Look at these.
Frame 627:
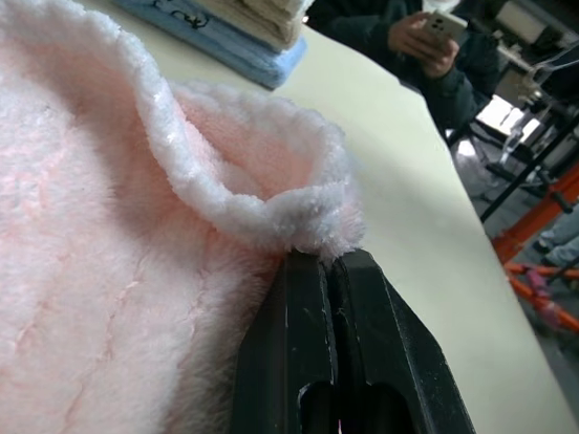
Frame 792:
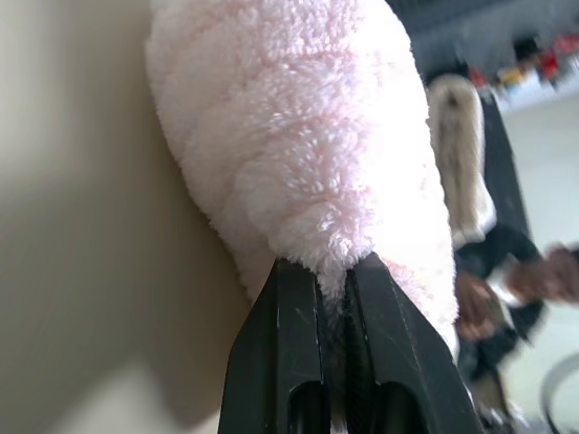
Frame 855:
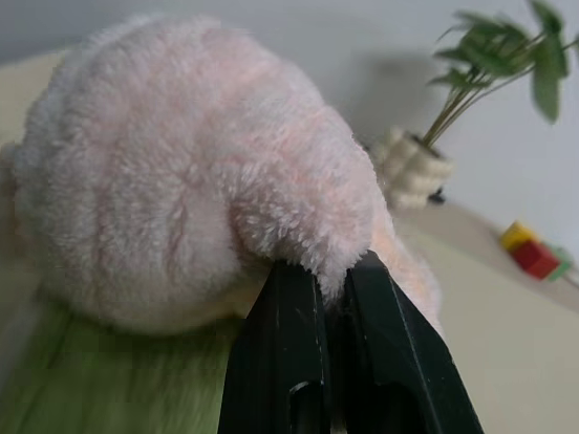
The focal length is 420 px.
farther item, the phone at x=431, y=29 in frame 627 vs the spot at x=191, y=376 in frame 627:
phone at x=431, y=29 in frame 627
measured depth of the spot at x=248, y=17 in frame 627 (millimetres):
303
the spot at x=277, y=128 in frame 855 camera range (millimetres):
81
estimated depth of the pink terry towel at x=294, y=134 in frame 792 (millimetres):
76
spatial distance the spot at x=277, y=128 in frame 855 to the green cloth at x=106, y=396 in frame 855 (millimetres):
74
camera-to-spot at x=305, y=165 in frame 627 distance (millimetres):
97
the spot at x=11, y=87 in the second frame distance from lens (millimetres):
71
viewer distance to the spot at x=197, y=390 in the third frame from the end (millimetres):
68
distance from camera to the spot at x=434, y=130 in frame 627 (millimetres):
476
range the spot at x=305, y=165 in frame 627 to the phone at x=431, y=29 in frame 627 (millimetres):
931
